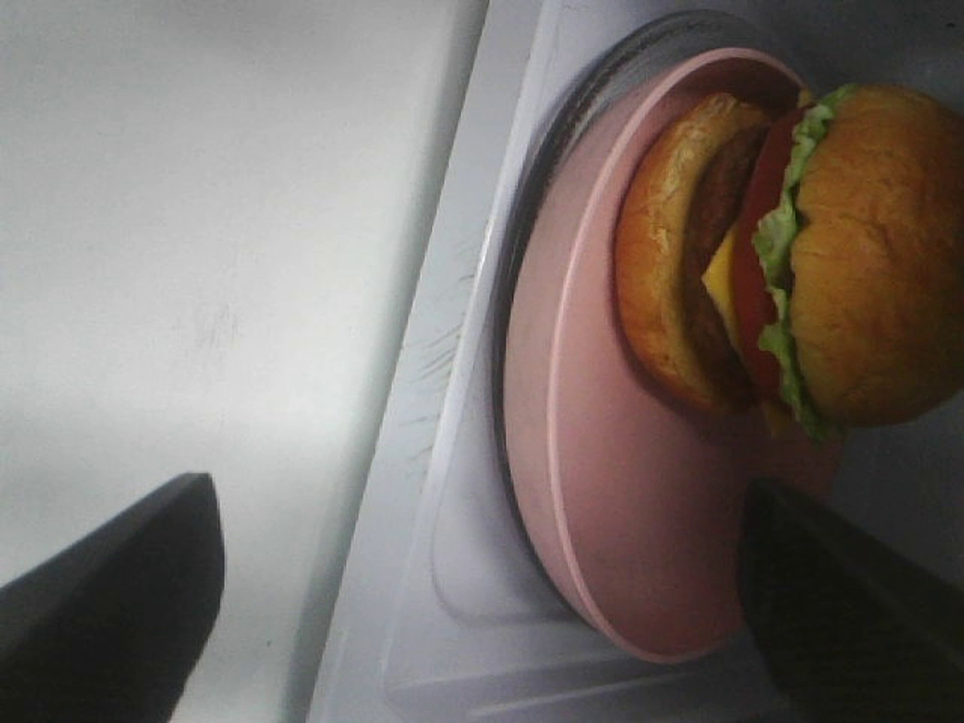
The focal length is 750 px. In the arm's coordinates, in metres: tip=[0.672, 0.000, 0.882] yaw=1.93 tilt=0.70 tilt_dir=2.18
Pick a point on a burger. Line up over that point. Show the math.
Burger: pixel (844, 256)
Where the gripper would land: (190, 368)
Gap right in the image ≈ 0.127 m
Gap up in the image ≈ 0.036 m
Image right, in the arm's axes = (cos(yaw), sin(yaw)) = (cos(1.93), sin(1.93)) = (-0.352, 0.936)
Image up, in the arm's axes = (-sin(yaw), cos(yaw)) = (-0.936, -0.352)
Move = gap right · image right + gap up · image up = 0.127 · (-0.352, 0.936) + 0.036 · (-0.936, -0.352) = (-0.078, 0.106) m
New position = tip + move = (0.672, 0.000) + (-0.078, 0.106) = (0.594, 0.106) m
Length of the move = √((-0.078)² + 0.106²) = 0.132 m
Lined up before moving (within 0.02 m)? 0.132 ≥ 0.02, so no
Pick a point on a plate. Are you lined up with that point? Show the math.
Plate: pixel (603, 497)
Where the gripper would land: (190, 368)
Gap right in the image ≈ 0.121 m
Gap up in the image ≈ -0.055 m
Image right, in the arm's axes = (cos(yaw), sin(yaw)) = (cos(1.93), sin(1.93)) = (-0.352, 0.936)
Image up, in the arm's axes = (-sin(yaw), cos(yaw)) = (-0.936, -0.352)
Move = gap right · image right + gap up · image up = 0.121 · (-0.352, 0.936) + (-0.055) · (-0.936, -0.352) = (0.009, 0.133) m
New position = tip + move = (0.672, 0.000) + (0.009, 0.133) = (0.681, 0.133) m
Length of the move = √(0.009² + 0.133²) = 0.133 m
Lined up (within 0.02 m)? 0.133 ≥ 0.02, so no
